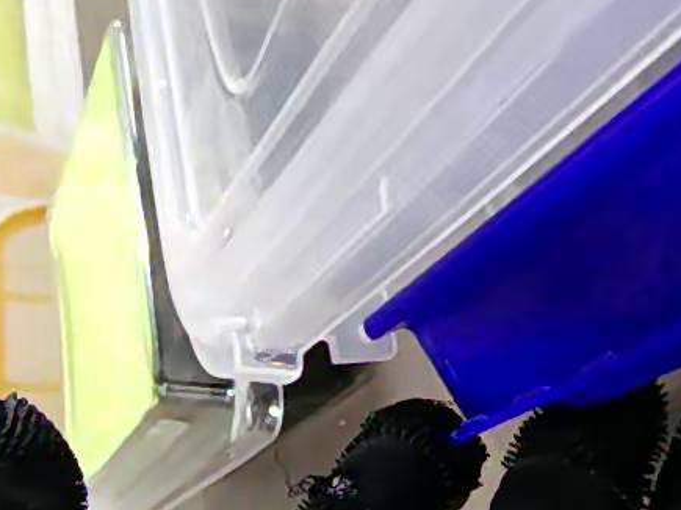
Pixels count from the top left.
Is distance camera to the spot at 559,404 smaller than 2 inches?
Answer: no
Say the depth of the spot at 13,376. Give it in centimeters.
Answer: 46 centimeters
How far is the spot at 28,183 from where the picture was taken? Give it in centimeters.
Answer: 52 centimeters
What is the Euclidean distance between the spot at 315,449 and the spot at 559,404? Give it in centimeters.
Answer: 14 centimeters
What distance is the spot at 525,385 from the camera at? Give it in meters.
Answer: 0.12 meters
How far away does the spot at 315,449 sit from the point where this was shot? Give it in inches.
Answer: 10 inches
